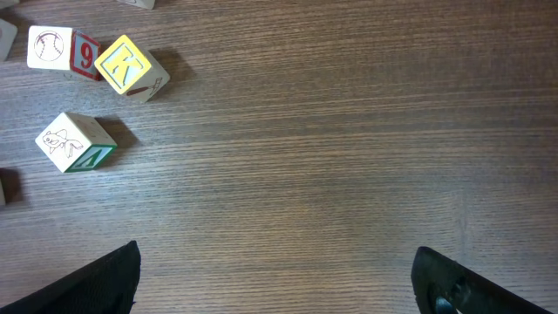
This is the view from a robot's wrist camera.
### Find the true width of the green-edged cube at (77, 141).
The width of the green-edged cube at (77, 141) is 4.0 cm.

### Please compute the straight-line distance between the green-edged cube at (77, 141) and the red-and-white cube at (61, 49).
Measured point to point, the green-edged cube at (77, 141) and the red-and-white cube at (61, 49) are 6.4 cm apart.

